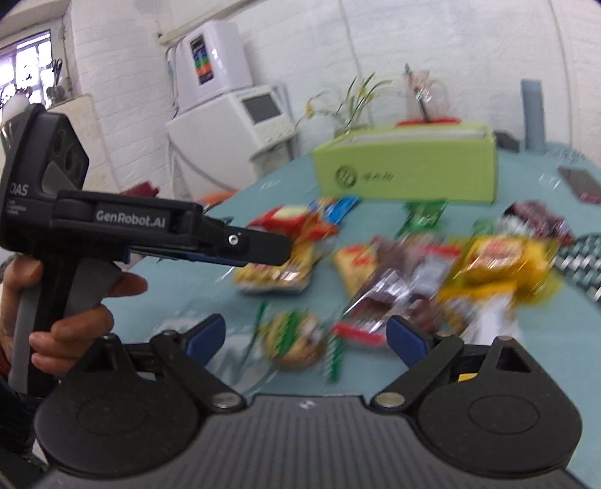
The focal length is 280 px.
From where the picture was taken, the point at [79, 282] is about 12 cm away.
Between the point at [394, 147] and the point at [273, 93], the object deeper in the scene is the point at [273, 93].
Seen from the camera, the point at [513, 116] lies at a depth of 59 cm.
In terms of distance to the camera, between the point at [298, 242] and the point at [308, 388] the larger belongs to the point at [298, 242].
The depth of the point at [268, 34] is 80 cm.
